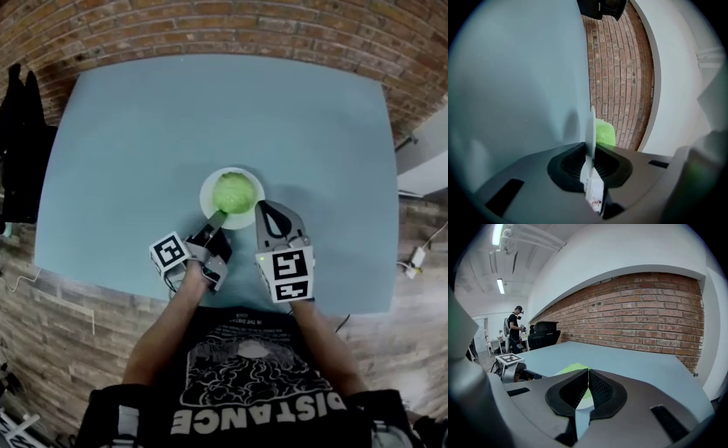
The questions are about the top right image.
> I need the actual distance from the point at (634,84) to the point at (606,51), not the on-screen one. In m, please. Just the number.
0.406
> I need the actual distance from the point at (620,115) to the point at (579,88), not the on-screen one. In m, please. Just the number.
0.542
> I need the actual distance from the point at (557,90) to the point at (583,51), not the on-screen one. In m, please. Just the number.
0.387
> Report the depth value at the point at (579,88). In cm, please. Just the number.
26.5
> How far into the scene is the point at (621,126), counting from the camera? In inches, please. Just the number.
26.3
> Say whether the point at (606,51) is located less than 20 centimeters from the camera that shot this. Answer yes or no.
No.
